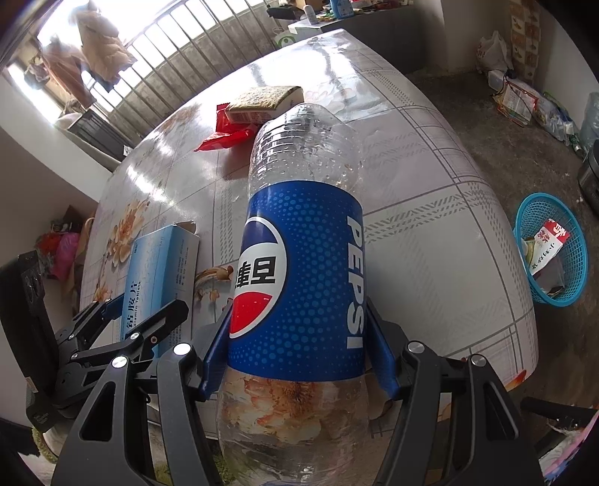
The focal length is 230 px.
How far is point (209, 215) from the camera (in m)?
0.208
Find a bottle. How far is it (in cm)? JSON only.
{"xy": [288, 368], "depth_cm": 7.1}
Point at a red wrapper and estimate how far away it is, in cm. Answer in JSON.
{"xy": [229, 134], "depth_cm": 21.3}
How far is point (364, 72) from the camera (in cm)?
21.6
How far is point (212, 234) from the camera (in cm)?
19.7
